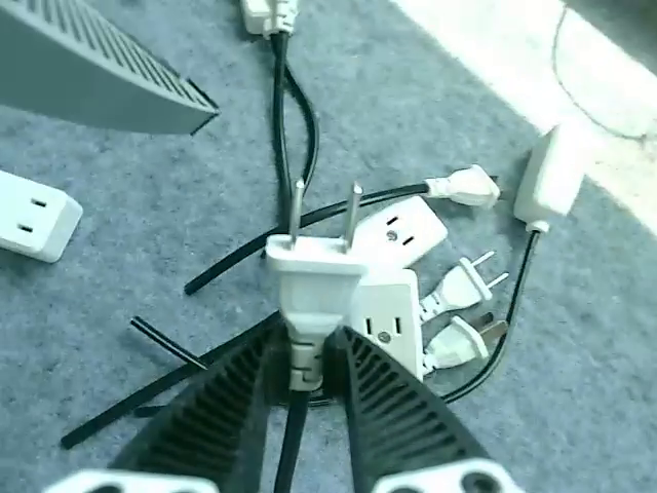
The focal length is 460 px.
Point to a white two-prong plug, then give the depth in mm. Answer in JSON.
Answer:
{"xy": [310, 271], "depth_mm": 112}

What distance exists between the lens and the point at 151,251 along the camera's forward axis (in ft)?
0.711

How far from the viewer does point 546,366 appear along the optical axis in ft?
0.770

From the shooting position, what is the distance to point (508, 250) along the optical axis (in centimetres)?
24.9

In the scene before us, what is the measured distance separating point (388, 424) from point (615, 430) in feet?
0.656

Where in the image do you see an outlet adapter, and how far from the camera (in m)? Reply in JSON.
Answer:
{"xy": [389, 313], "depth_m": 0.192}

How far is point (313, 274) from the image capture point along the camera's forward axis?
11.4 cm

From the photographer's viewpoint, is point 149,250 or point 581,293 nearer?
point 149,250

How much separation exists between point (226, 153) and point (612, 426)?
0.781 ft

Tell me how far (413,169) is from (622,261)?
0.421 ft

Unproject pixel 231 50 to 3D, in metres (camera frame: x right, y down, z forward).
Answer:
(-0.060, -0.108, 0.255)

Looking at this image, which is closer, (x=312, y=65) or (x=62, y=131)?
(x=62, y=131)

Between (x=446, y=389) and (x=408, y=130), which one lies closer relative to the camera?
(x=446, y=389)

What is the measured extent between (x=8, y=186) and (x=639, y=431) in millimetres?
317

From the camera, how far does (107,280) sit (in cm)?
21.0

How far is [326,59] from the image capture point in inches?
10.39

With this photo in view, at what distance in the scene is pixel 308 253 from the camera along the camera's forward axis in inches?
4.38

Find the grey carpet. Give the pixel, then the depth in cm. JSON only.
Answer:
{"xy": [154, 309], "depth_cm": 21.0}

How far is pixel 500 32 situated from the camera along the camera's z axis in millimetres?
293

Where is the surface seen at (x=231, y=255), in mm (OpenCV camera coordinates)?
(-48, 4, 204)
